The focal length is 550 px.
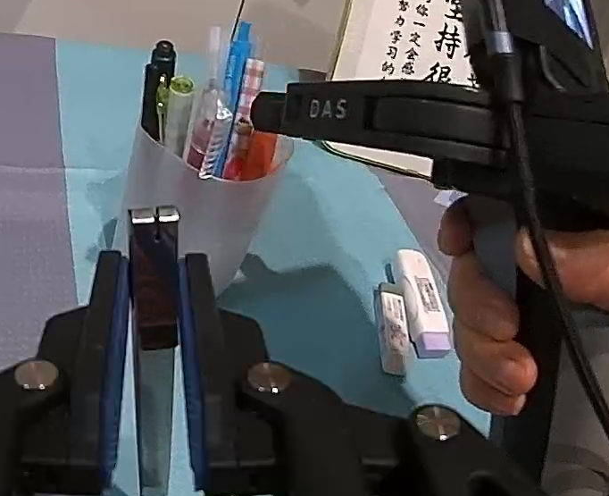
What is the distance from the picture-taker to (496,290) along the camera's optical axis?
16.7cm

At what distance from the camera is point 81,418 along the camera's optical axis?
0.237 feet

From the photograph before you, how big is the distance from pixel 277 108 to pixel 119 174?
204 millimetres

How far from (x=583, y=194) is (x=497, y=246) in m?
0.045

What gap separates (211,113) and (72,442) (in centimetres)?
15.2

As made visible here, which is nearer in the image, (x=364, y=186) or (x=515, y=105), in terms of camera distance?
(x=515, y=105)

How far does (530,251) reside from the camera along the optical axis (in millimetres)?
142

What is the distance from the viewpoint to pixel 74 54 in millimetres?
429

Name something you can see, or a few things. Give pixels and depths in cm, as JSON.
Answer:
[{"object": "translucent white pen cup", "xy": [202, 214], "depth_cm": 23.8}]

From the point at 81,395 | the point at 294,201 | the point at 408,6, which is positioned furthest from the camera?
the point at 408,6

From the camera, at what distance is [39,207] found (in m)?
0.295

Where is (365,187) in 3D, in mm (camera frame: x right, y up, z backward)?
(50, 48, -444)

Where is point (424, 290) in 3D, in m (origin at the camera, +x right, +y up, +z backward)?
(0.079, -0.029, -0.353)

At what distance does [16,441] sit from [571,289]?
0.132 metres

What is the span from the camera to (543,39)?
127 millimetres

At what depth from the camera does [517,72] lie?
0.414ft

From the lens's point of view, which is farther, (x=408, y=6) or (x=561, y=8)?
(x=408, y=6)

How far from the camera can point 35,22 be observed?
59.8 cm
